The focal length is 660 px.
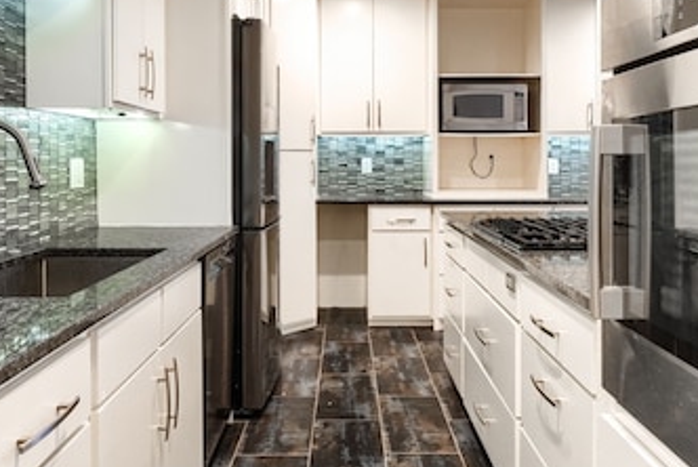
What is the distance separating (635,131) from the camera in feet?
3.33

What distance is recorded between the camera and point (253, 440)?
9.45 ft

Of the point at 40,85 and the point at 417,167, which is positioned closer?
the point at 40,85

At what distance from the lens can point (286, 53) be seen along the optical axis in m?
4.34

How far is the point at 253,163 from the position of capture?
2980 millimetres

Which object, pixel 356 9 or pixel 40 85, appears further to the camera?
pixel 356 9

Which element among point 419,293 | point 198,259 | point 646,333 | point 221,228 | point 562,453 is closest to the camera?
point 646,333

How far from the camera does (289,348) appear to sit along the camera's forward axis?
4.29m

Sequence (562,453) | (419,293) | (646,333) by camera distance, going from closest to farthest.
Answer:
1. (646,333)
2. (562,453)
3. (419,293)

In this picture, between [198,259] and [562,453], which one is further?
[198,259]

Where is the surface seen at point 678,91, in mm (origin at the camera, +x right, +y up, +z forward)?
(452, 196, 882)

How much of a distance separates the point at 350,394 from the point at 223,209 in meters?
1.19

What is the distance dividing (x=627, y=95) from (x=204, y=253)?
1591 millimetres

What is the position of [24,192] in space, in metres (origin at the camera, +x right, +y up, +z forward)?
(-1.12, 0.15, 2.28)

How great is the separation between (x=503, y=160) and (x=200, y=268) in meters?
3.48

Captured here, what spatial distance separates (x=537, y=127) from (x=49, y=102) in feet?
11.7

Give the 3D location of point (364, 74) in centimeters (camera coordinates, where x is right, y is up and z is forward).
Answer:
(12, 120, 484)

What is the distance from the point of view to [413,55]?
4.83 meters

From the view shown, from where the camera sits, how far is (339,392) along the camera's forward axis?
348 cm

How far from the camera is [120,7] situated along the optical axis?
90.1 inches

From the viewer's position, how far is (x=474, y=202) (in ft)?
15.0

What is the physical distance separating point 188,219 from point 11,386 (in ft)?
6.63

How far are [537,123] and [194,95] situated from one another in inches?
113
